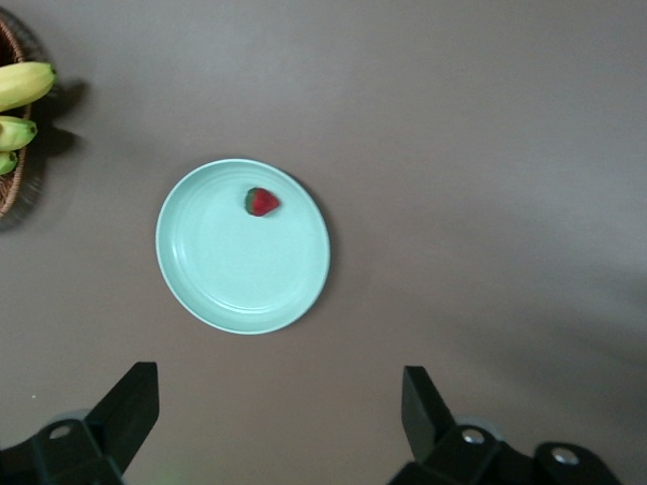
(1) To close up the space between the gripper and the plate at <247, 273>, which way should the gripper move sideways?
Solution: left
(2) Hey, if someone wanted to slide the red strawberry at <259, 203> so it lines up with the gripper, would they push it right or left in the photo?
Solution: right
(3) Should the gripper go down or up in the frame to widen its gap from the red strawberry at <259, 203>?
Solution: down
